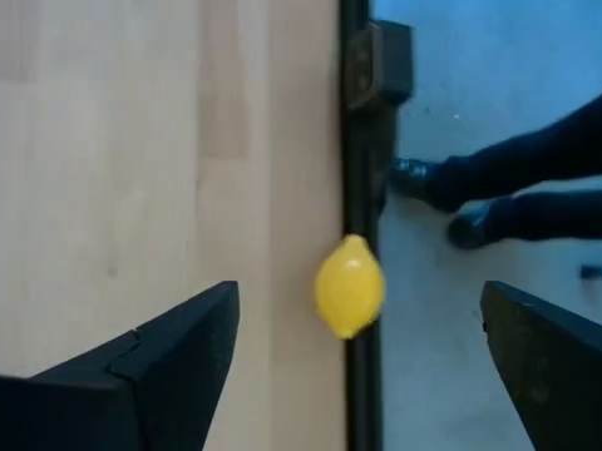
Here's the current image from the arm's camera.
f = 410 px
Along the viewing direction, how far away is the spot at pixel x=65, y=103? Reply in plain English. -> The depth is 24.9 centimeters.
In terms of distance from the camera, by what margin does the spot at pixel x=455, y=43 exceed the spot at pixel x=148, y=181? Reply in plain English. -> 53.6 centimeters.
Of the spot at pixel x=300, y=198 and the spot at pixel x=405, y=417, which has the smaller depth? Reply in plain English. -> The spot at pixel x=300, y=198, by the look of it.
Along the viewing direction, how far away is the spot at pixel x=94, y=78? Reply in plain English. -> It's about 25.4 centimeters away.
What's the camera's distance to the spot at pixel x=10, y=366? Reply in plain English. -> Approximately 22.9 centimeters.
Distance, the spot at pixel x=405, y=417 to the spot at pixel x=10, y=366? Reply in plain English. -> I get 66.4 centimeters.
